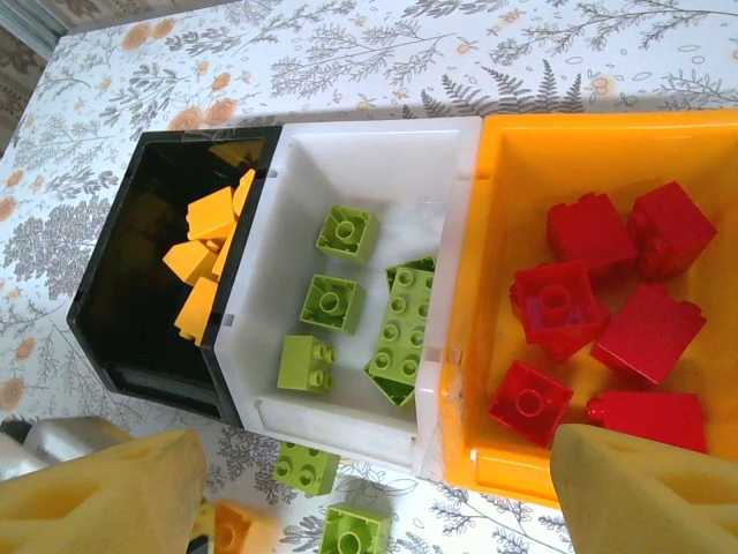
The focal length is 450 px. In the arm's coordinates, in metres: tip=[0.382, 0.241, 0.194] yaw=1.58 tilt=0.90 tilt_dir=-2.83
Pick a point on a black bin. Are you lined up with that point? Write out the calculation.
Black bin: pixel (110, 294)
Where the gripper would land if lowered straight down: (474, 459)
Offset right in the image ≈ -0.229 m
Offset up in the image ≈ 0.105 m
Image right, in the arm's axes = (cos(yaw), sin(yaw)) = (cos(1.58), sin(1.58)) = (-0.009, 1.000)
Image up, in the arm's axes = (-sin(yaw), cos(yaw)) = (-1.000, -0.009)
Move = offset right · image right + offset up · image up = -0.229 · (-0.009, 1.000) + 0.105 · (-1.000, -0.009) = (-0.103, -0.230) m
Target = tip + move = (0.382, 0.241) + (-0.103, -0.230) = (0.279, 0.011) m
Length of the move = √((-0.103)² + (-0.230)²) = 0.252 m
Lined up (within 0.02 m)? 0.252 ≥ 0.02, so no
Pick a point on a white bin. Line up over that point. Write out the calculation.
White bin: pixel (346, 418)
Where the gripper would land if lowered straight down: (474, 459)
Offset right in the image ≈ -0.065 m
Offset up in the image ≈ 0.021 m
Image right, in the arm's axes = (cos(yaw), sin(yaw)) = (cos(1.58), sin(1.58)) = (-0.009, 1.000)
Image up, in the arm's axes = (-sin(yaw), cos(yaw)) = (-1.000, -0.009)
Move = offset right · image right + offset up · image up = -0.065 · (-0.009, 1.000) + 0.021 · (-1.000, -0.009) = (-0.020, -0.065) m
Target = tip + move = (0.382, 0.241) + (-0.020, -0.065) = (0.362, 0.176) m
Length of the move = √((-0.020)² + (-0.065)²) = 0.068 m
Lined up before moving (within 0.02 m)? 0.068 ≥ 0.02, so no
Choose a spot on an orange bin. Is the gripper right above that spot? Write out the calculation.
Orange bin: pixel (507, 149)
Where the gripper would land if lowered straight down: (474, 459)
Offset right in the image ≈ 0.035 m
Offset up in the image ≈ 0.144 m
Image right, in the arm's axes = (cos(yaw), sin(yaw)) = (cos(1.58), sin(1.58)) = (-0.009, 1.000)
Image up, in the arm's axes = (-sin(yaw), cos(yaw)) = (-1.000, -0.009)
Move = offset right · image right + offset up · image up = 0.035 · (-0.009, 1.000) + 0.144 · (-1.000, -0.009) = (-0.144, 0.034) m
Target = tip + move = (0.382, 0.241) + (-0.144, 0.034) = (0.238, 0.275) m
Length of the move = √((-0.144)² + 0.034²) = 0.148 m
Lined up (within 0.02 m)? 0.148 ≥ 0.02, so no
